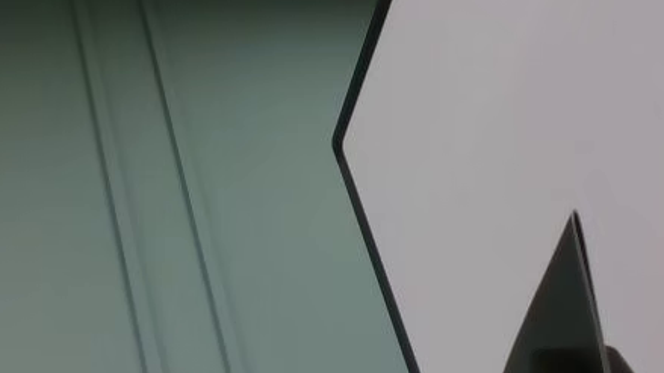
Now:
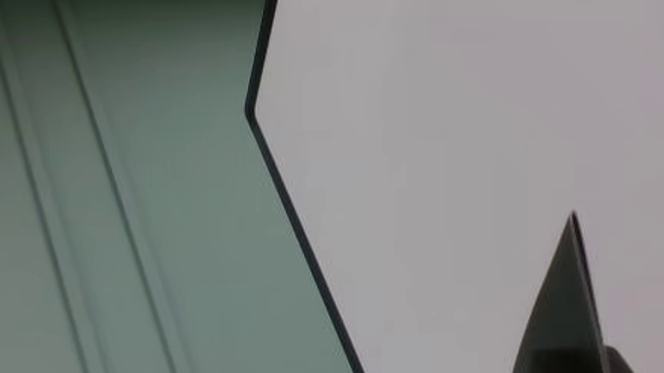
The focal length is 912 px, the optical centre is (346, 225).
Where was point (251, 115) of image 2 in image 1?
[339, 146]
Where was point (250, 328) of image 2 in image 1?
[311, 345]
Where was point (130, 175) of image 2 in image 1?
[203, 182]
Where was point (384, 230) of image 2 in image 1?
[477, 291]
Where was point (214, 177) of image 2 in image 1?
[284, 188]
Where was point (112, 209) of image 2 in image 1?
[183, 214]
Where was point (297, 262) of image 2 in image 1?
[361, 280]
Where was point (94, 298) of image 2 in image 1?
[160, 303]
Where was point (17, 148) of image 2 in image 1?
[95, 147]
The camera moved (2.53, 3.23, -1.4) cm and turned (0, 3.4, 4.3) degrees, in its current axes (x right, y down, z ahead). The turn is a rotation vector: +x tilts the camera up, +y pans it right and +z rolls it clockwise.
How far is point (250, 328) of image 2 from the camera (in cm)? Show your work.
Match in image 1: (311, 345)
Lens distortion: small
With the camera's turn undone = (311, 345) rotated by (0, -3.4, -4.3) degrees = (266, 350)
Shift in y = 350 − 328 = 22 px
Pixels from centre = 350 − 225 = 125 px
Depth = (focal length × move down − pixels from centre × move ahead) / shift = (912 × 3.23 − 125 × (-1.4)) / 22 = (2945.76 − (-175)) / 22 = 3120.76 / 22 = 141.9 cm
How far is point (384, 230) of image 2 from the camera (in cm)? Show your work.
Match in image 1: (477, 291)
Lens distortion: small
With the camera's turn undone = (477, 291) rotated by (0, -3.4, -4.3) degrees = (427, 283)
Shift in y = 283 − 230 = 53 px
Pixels from centre = 283 − 225 = 58 px
Depth = (focal length × move down − pixels from centre × move ahead) / shift = (912 × 3.23 − 58 × (-1.4)) / 53 = (2945.76 − (-81.2)) / 53 = 3026.96 / 53 = 57.1 cm
